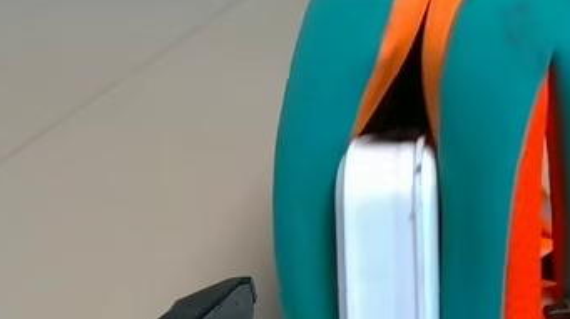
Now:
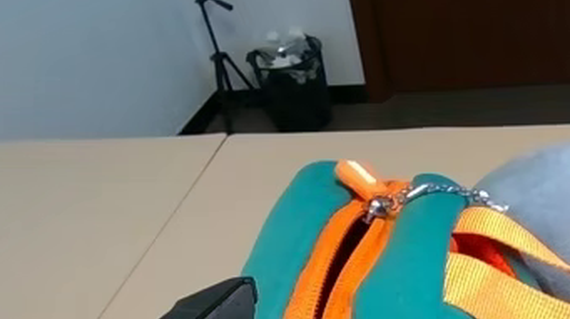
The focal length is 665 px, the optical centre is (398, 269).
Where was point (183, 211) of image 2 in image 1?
[242, 1]
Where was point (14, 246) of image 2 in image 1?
out of view
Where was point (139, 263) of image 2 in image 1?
[189, 30]
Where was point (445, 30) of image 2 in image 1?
out of view
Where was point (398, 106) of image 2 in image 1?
hidden
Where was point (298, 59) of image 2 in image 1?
out of view
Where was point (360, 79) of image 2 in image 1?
out of view
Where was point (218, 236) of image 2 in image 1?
[272, 31]
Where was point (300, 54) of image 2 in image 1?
out of view
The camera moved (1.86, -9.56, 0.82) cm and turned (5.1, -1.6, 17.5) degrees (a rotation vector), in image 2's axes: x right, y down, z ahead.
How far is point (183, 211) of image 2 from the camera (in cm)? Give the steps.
Same point in image 1: (242, 1)
Lens distortion: small
Without the rotation = (242, 1) rotated by (-5.1, 1.6, -17.5) degrees = (203, 122)
Shift in y = 122 - 211 = -89 px
Pixels from centre = 122 - 269 = -147 px
Depth = (focal length * move down - pixels from centre * move ahead) / shift = (665 * (-9.56) - (-147) * 0.82) / (-89) = (-6357.4 - (-120.54)) / (-89) = -6236.86 / (-89) = 70.1 cm
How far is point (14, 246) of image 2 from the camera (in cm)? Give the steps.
Same point in image 1: out of view, so can't triangulate
Depth by eye ≈ 66.6 cm
